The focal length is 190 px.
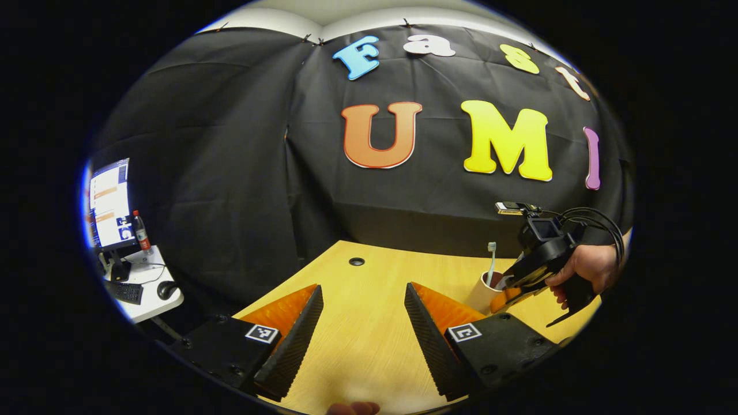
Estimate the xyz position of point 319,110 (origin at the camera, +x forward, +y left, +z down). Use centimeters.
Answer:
(57.8, 18.7, -42.8)

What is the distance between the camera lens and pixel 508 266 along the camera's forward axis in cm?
41.9

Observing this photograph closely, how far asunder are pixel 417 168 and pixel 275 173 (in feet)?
1.57

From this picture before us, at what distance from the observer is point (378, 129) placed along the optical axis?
55.9 centimetres

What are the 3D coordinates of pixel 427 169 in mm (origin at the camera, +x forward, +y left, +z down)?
(519, -178, -137)

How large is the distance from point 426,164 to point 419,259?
1.072ft

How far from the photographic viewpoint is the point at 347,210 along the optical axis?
61.2 centimetres

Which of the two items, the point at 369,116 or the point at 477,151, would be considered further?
the point at 369,116

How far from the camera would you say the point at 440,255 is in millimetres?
534

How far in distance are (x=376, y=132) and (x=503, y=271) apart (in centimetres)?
64.5

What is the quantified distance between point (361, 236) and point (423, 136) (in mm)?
429

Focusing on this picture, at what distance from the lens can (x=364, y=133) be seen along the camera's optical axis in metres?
0.57

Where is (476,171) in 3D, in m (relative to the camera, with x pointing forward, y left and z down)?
(0.467, -0.323, -0.130)

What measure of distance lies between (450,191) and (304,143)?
528 mm

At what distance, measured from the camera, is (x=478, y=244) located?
0.49 meters

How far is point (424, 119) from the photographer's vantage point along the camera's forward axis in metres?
0.51

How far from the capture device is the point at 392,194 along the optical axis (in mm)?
559

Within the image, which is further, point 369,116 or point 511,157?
point 369,116

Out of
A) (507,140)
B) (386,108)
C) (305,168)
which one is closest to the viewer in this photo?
(507,140)

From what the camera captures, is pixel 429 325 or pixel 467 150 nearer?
pixel 429 325

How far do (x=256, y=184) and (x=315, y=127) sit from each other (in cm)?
31.3

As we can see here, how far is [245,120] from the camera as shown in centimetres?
43.8

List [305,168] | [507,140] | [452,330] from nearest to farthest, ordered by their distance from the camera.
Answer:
[452,330]
[507,140]
[305,168]
